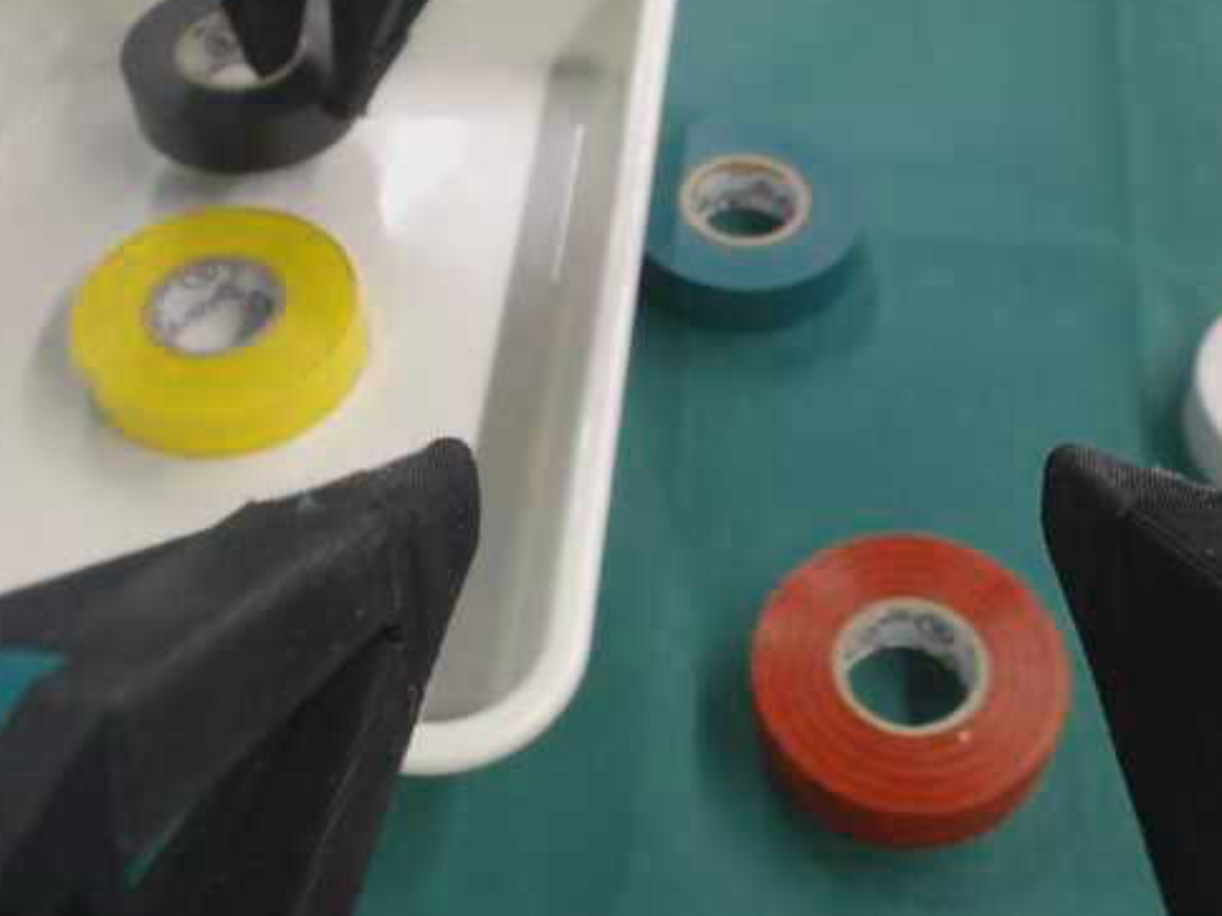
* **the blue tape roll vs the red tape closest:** red tape
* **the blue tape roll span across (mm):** 54
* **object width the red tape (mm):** 72
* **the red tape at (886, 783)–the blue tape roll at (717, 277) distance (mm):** 157
